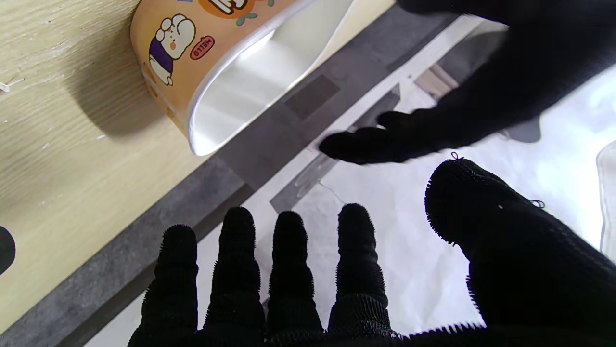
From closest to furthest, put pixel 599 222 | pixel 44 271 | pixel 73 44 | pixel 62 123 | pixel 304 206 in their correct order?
1. pixel 73 44
2. pixel 62 123
3. pixel 44 271
4. pixel 304 206
5. pixel 599 222

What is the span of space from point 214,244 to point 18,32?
0.34 m

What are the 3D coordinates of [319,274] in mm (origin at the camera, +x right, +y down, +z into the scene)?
(32, 160, 420)

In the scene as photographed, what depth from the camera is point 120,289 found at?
1.154ft

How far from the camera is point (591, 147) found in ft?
2.50

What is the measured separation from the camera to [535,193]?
644mm

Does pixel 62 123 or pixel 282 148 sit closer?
pixel 62 123

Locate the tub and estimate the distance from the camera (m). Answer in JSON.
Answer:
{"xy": [217, 63], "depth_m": 0.119}

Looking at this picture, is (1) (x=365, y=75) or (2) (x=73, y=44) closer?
(2) (x=73, y=44)

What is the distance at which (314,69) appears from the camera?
0.56 m

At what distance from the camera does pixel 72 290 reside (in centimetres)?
33.9

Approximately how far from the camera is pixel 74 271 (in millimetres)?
346

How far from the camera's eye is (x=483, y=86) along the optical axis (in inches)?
5.60

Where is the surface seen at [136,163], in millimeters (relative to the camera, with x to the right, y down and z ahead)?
(-157, -11, 253)

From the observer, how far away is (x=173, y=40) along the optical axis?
0.12 m

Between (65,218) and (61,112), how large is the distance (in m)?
0.13

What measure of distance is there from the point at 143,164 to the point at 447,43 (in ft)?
2.64

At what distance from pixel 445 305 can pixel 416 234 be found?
12.3cm
